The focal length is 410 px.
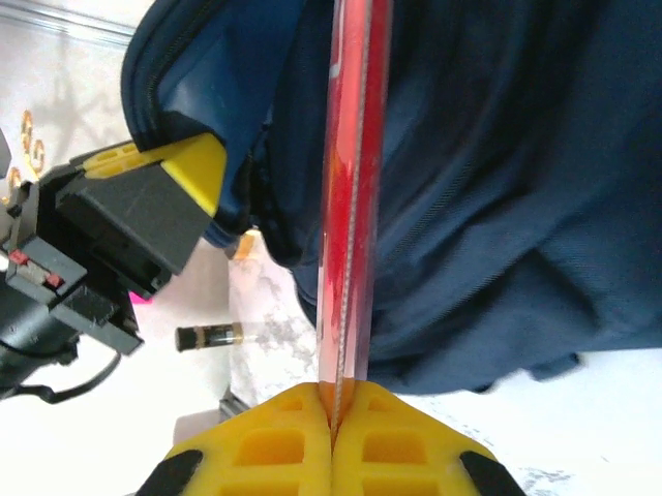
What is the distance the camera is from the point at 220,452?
0.207 feet

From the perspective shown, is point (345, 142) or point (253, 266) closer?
point (345, 142)

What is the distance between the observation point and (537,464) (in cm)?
21.8

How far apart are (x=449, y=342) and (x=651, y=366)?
0.08 m

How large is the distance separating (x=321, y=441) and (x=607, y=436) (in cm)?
18.6

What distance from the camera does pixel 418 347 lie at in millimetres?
213

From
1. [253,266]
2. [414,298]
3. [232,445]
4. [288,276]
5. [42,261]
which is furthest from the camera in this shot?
[253,266]

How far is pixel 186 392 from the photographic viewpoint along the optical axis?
800 mm

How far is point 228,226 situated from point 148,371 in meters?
0.65

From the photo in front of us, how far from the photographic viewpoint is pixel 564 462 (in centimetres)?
20.5

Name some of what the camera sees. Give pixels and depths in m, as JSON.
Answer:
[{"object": "flat red packet", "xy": [347, 207], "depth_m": 0.072}]

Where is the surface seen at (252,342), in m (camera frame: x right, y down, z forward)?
(-0.125, 0.146, 0.652)

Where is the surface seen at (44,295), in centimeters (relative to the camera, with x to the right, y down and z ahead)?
(-11.9, 1.8, 16.8)

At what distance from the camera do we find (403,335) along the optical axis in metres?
0.21

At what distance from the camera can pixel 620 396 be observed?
0.601 feet

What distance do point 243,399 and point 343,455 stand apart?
68.7cm

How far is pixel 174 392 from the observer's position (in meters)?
0.79

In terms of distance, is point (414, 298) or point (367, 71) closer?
point (367, 71)
